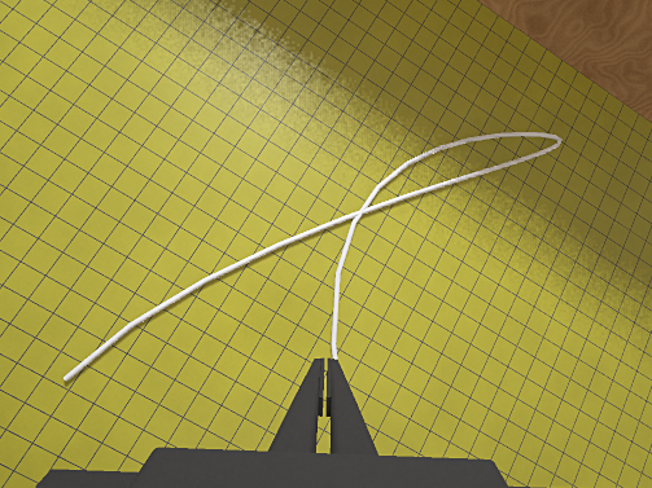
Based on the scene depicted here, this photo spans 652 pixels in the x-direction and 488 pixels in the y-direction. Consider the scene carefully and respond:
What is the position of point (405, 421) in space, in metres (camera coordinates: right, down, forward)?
(0.061, 0.138, 0.290)

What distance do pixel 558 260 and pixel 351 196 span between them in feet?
0.635

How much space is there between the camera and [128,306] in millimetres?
266

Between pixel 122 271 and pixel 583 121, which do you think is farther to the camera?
pixel 583 121

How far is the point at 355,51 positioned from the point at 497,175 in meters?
0.164

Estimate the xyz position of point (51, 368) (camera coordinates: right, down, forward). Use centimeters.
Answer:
(-18.6, 8.4, 25.2)

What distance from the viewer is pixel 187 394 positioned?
265 mm

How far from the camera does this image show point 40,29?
0.279m

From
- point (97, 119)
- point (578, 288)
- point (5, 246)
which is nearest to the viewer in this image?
point (5, 246)

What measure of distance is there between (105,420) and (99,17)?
0.297 metres

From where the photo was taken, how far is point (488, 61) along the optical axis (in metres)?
0.344

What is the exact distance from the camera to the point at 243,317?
10.96 inches

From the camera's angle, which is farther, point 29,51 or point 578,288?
point 578,288

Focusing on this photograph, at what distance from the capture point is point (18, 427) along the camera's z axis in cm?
24.5

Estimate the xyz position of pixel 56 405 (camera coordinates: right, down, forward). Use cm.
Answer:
(-18.0, 10.9, 25.0)

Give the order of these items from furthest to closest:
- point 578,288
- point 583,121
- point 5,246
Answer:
point 583,121, point 578,288, point 5,246

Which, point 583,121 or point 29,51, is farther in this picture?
point 583,121

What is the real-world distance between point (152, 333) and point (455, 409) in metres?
0.239

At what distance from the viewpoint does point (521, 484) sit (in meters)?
0.300

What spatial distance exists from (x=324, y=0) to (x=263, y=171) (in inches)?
6.40

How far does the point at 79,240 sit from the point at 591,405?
1.407ft

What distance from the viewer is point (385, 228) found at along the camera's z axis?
0.307 meters

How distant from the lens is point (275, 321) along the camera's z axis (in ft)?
0.926
